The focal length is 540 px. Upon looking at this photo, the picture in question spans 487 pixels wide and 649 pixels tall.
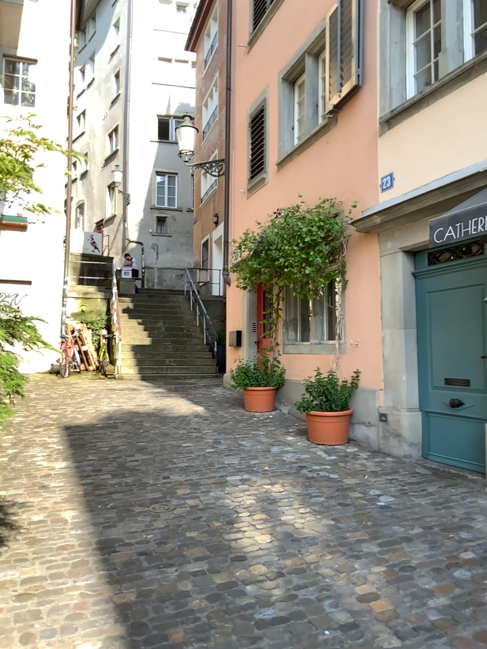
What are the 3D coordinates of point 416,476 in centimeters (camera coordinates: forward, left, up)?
(457, -145, -131)

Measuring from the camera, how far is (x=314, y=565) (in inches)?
116

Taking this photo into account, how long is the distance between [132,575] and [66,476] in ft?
6.20

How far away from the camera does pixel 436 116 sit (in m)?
4.81

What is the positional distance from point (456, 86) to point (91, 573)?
4.61m

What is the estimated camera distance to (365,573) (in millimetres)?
2873

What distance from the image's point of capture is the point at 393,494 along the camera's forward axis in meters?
4.10

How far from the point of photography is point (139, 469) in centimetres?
473

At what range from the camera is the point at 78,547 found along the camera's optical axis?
3.17 meters

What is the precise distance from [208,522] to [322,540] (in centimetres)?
77

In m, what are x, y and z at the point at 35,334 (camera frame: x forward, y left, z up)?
(1.98, 0.77, -0.04)

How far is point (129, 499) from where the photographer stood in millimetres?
3982

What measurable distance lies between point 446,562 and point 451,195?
296cm

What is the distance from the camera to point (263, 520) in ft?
11.8

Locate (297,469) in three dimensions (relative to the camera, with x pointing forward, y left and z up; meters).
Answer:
(4.76, -0.46, -1.29)

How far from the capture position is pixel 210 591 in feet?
8.85
